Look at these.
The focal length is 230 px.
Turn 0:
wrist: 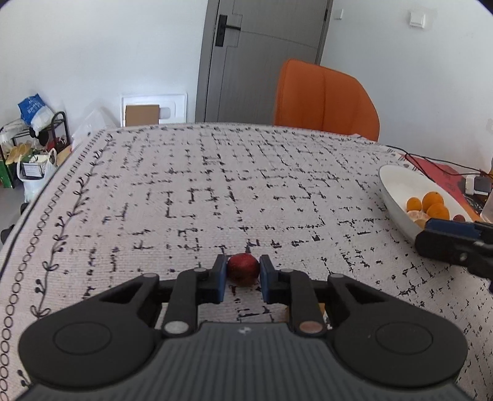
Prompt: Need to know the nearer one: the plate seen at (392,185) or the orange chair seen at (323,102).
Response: The plate.

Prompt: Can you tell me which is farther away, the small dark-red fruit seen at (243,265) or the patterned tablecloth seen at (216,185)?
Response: The patterned tablecloth.

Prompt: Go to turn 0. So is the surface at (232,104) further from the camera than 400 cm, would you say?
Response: No.

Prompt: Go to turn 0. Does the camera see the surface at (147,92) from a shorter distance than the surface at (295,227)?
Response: No.

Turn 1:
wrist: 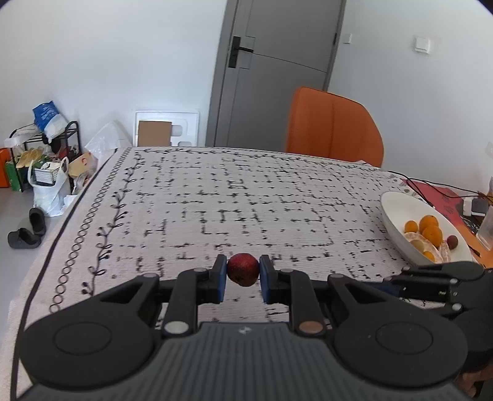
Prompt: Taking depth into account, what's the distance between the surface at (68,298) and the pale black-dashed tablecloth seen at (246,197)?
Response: 25.3 cm.

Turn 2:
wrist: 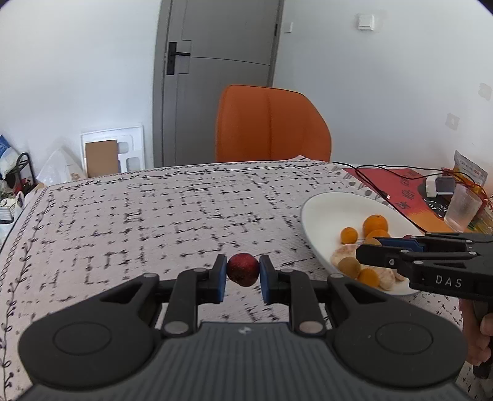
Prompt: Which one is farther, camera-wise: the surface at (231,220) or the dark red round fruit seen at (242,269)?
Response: The surface at (231,220).

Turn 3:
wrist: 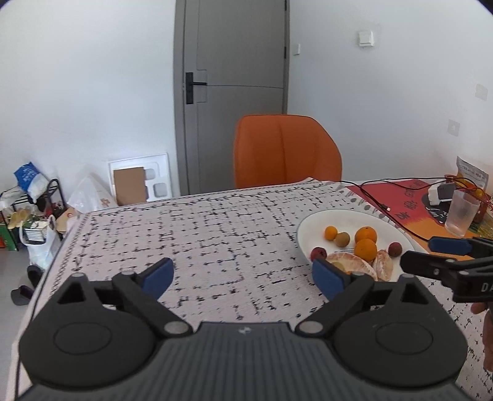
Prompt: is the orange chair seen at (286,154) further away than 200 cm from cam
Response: No.

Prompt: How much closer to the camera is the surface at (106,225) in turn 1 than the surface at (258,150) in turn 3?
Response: 55.8 cm.

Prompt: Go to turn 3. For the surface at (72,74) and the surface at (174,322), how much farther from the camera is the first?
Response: 101.4 cm.

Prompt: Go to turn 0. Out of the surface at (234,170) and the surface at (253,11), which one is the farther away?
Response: The surface at (253,11).

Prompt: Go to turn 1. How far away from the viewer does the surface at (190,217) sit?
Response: 26.2 cm.

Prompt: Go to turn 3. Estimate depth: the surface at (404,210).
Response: 50.4 cm.

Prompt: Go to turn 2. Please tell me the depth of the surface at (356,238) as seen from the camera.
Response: 27.8 cm.

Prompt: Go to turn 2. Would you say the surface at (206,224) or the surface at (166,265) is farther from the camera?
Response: The surface at (206,224).

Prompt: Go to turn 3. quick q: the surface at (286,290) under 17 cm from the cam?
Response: No.

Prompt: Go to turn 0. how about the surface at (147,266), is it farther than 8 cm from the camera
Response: Yes.

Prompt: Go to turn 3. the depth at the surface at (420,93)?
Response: 65.5 cm.

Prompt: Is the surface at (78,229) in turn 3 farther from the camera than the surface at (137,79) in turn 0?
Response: No.

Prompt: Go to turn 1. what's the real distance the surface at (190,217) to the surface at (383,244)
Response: 26.4 cm.

